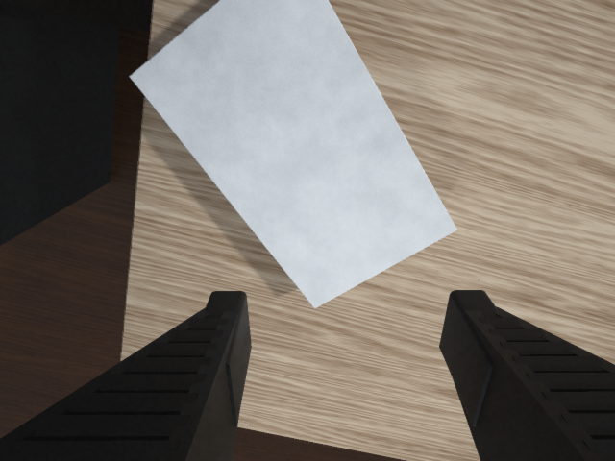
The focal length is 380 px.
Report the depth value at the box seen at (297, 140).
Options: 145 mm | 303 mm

303 mm

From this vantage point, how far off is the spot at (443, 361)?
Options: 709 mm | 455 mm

455 mm

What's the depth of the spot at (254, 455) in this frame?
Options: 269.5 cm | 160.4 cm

160.4 cm

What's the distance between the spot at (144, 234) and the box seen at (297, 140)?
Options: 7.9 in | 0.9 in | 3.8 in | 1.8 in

7.9 in

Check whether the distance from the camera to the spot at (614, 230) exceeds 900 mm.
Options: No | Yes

No

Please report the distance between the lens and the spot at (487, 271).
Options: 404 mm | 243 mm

404 mm

